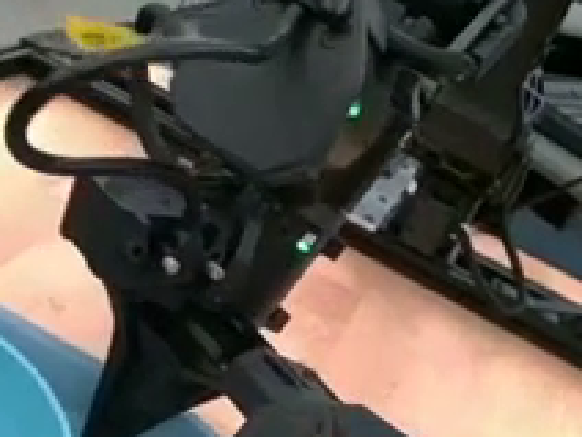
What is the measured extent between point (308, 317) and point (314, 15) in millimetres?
319

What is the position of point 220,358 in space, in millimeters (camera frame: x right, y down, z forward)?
(-32, 62, 389)

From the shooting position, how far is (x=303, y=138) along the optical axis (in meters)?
0.318

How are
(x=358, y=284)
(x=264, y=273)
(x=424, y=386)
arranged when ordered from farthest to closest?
(x=358, y=284) → (x=424, y=386) → (x=264, y=273)

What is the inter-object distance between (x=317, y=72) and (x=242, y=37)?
32 mm

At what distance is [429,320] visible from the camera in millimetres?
682

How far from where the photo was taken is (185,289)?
36.5cm

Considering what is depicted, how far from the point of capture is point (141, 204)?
1.179 ft

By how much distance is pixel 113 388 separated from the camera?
0.389 metres

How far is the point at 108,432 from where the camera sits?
1.307ft

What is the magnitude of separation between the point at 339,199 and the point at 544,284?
48.4 cm

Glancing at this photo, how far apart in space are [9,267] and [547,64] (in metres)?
1.067

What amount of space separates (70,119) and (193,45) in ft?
1.440

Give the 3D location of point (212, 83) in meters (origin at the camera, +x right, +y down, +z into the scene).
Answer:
(-0.029, -0.049, 0.327)

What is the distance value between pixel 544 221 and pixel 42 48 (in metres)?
0.543

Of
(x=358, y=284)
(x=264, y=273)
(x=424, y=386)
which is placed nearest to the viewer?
(x=264, y=273)

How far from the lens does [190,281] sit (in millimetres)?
363

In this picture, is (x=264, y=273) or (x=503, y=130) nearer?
(x=264, y=273)

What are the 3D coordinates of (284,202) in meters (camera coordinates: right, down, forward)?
(-0.003, -0.006, 0.339)

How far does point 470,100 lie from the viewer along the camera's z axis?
0.643 m

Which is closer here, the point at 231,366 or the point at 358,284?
the point at 231,366

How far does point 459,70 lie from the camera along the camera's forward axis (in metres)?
0.371
